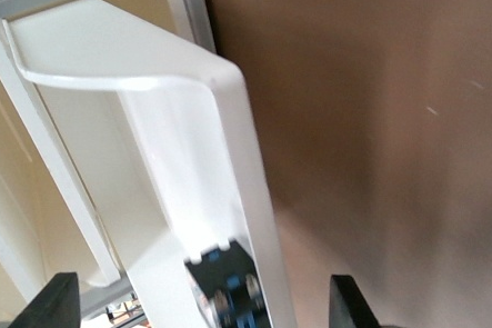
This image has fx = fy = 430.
pre-approach TCP alignment for the button @ 233,319	0.011m to the right, 0.026m down
the button @ 233,319 forward distance from tips along the tool axis	0.033m
